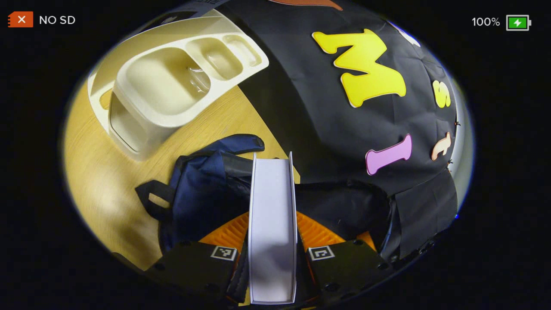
In terms of distance to the camera, between the white book located at [272, 215] and the surface at [304, 58] the larger belongs to the surface at [304, 58].
The surface at [345, 153] sits 56.7 cm from the camera.
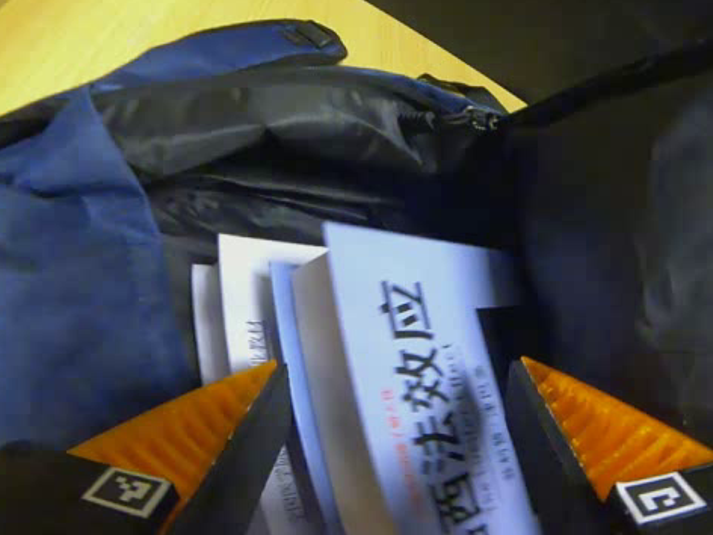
In terms of distance to the camera, between the surface at [230, 23] and the blue schoolbag located at [41, 278] the larger belongs to the surface at [230, 23].
The surface at [77, 404] sits 15.2 cm from the camera.
